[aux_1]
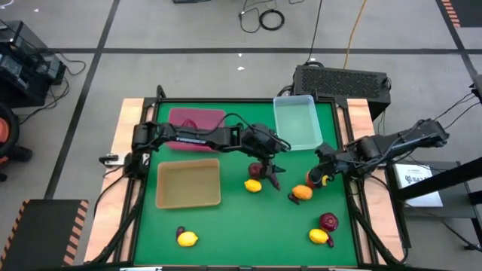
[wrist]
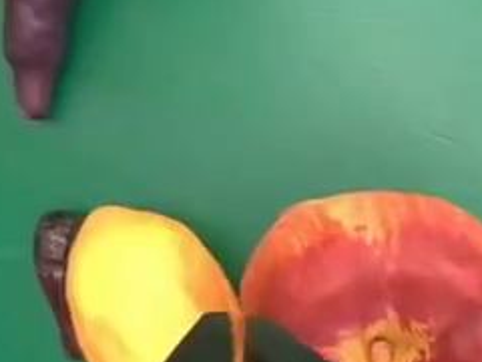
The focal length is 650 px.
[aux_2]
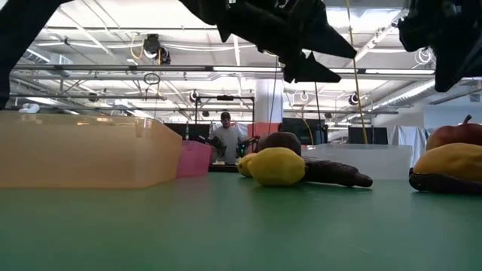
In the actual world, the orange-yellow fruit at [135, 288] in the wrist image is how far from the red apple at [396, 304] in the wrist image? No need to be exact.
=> ~8 centimetres
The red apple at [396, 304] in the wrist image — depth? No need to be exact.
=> ~15 centimetres
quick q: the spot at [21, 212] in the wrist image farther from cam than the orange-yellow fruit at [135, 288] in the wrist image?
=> yep
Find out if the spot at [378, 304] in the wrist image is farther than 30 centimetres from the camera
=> nope
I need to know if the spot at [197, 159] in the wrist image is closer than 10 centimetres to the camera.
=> nope
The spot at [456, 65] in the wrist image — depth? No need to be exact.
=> ~23 centimetres
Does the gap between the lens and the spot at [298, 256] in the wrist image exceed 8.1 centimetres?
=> yep
